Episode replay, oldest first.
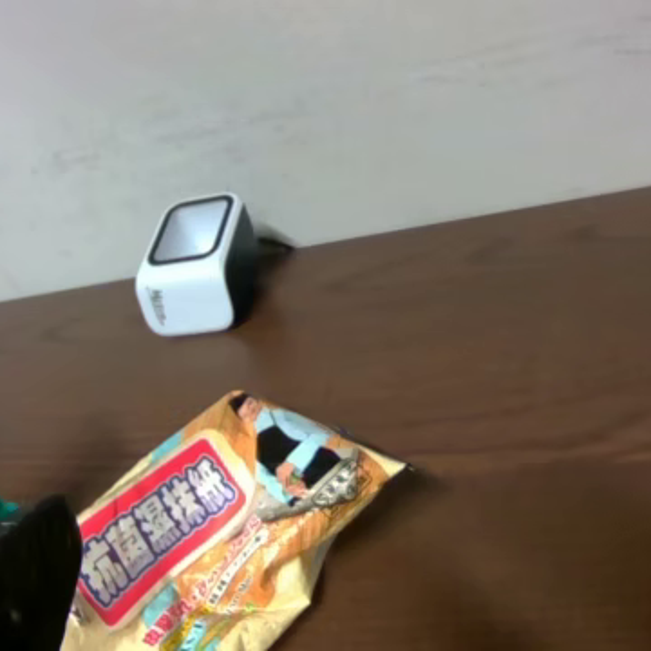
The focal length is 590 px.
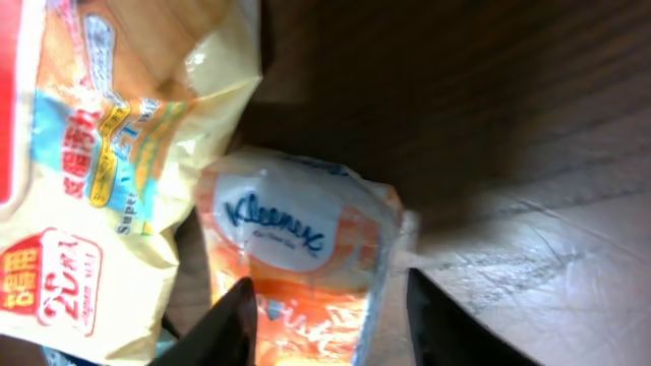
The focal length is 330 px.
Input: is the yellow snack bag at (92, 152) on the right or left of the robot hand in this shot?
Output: Left
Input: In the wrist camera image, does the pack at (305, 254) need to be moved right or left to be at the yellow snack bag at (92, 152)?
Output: Left
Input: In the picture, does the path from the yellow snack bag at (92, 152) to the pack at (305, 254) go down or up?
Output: Down
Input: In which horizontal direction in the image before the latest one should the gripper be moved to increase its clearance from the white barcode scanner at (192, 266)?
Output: Right
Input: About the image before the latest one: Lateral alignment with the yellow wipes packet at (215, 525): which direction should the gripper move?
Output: Left
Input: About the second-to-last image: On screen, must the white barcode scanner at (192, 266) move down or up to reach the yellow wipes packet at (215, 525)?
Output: Down
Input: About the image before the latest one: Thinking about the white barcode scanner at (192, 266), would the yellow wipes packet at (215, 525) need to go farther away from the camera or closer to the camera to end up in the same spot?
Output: Farther
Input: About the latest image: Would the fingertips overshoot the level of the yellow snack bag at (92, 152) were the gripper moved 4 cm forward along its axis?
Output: Yes
